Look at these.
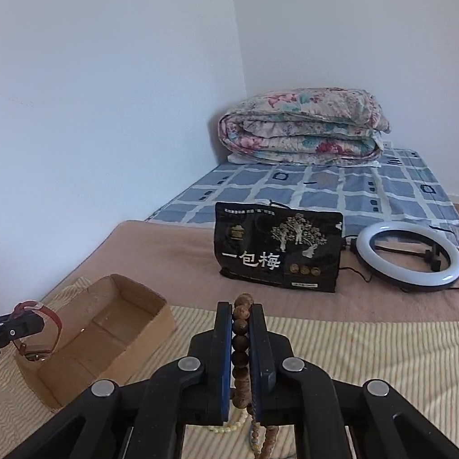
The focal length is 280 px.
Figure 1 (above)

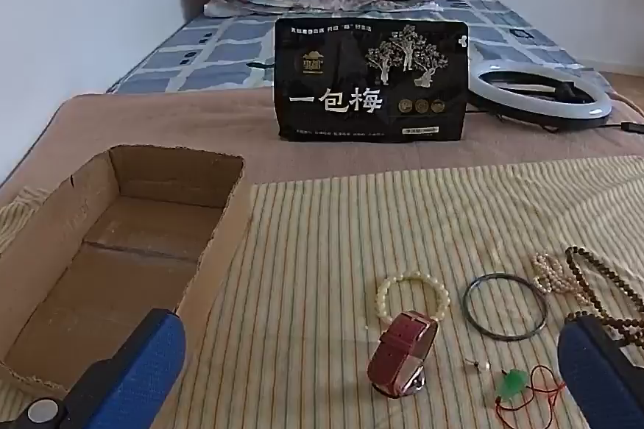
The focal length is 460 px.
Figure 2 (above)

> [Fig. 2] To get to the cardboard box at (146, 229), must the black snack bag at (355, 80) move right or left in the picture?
left
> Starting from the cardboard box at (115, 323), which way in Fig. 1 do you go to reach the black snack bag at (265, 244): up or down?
up
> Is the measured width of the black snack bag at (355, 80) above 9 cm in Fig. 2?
yes
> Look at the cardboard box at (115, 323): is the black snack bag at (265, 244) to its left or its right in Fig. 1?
right
